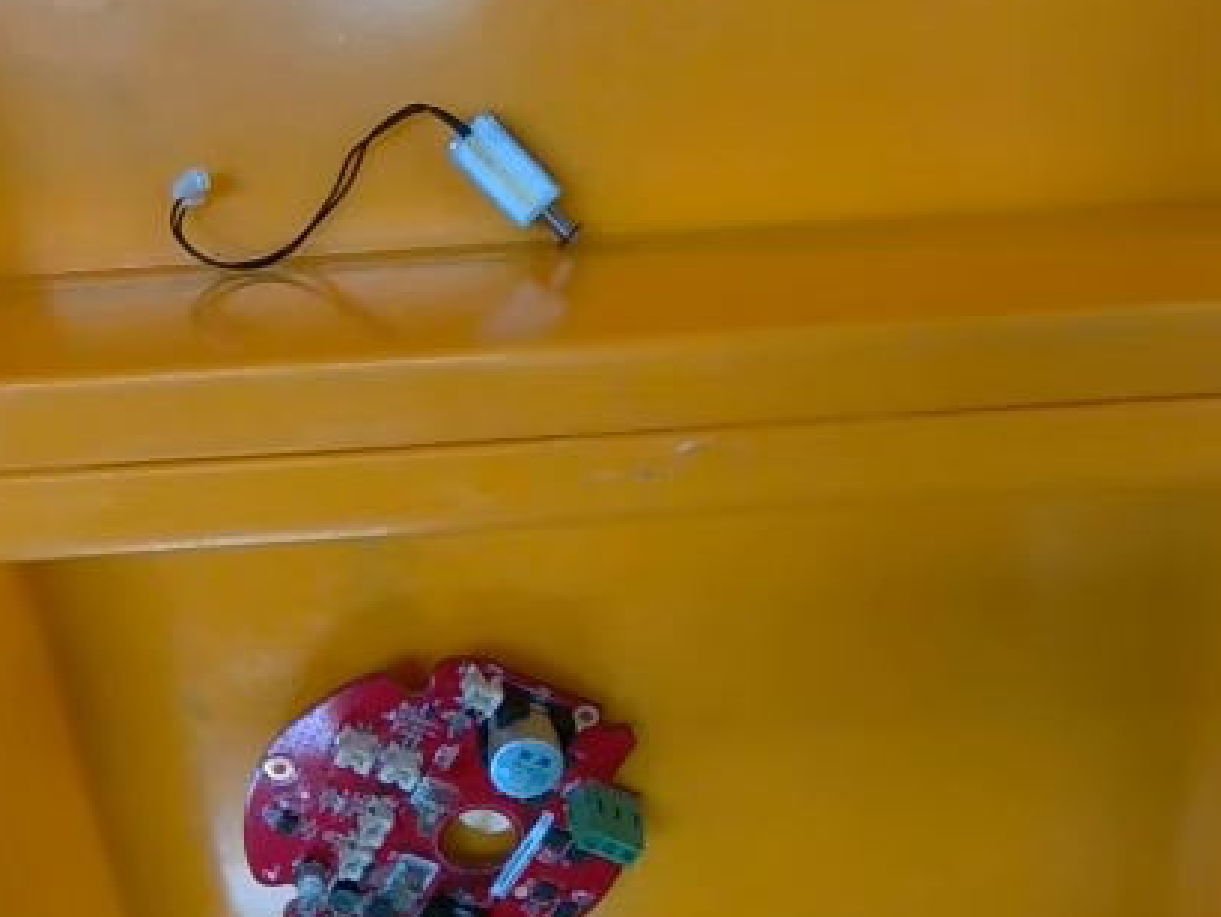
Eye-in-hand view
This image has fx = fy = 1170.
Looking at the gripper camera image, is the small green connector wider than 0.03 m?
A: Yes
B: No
B
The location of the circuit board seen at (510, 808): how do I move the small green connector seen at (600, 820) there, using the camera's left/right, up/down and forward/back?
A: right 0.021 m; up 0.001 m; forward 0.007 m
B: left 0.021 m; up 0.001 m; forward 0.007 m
B
